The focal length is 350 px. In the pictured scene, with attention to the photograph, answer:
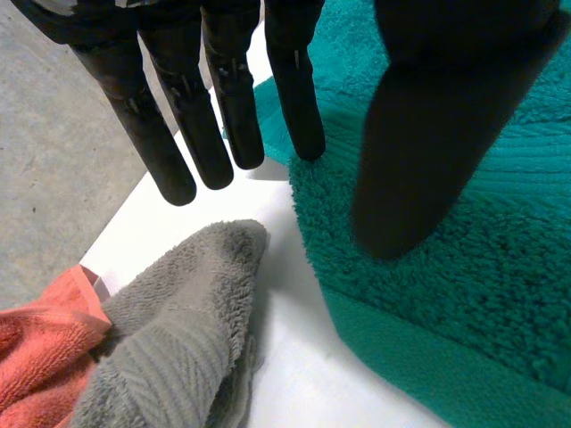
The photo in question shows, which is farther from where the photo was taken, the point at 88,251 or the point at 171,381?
the point at 88,251

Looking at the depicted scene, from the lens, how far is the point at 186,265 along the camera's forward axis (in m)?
0.21

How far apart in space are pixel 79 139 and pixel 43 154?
5.7 cm

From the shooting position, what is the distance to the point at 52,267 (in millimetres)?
560

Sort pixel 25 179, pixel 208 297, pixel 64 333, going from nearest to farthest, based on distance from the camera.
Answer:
pixel 208 297
pixel 64 333
pixel 25 179

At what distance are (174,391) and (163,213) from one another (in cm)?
28.9

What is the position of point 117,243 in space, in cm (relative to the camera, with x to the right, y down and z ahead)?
(-21.6, 3.4, 44.7)

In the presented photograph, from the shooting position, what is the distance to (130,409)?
109 millimetres

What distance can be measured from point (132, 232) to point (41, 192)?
0.763 ft

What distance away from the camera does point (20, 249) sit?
1.755 ft

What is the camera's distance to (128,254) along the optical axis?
1.245ft

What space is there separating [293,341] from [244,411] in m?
0.03

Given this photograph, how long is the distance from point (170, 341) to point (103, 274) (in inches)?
12.59

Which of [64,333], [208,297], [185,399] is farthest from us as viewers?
[64,333]

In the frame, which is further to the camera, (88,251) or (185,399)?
(88,251)

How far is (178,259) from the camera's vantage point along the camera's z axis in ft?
0.69

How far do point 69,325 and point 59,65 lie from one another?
498mm

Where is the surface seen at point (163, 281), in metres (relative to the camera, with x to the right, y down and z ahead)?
(-0.077, 0.041, 0.220)

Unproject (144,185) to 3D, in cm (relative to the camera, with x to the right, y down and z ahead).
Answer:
(-22.7, -5.0, 56.0)

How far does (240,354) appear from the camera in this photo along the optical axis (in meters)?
0.14

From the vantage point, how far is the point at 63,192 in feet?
1.83

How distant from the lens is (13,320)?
0.684 ft
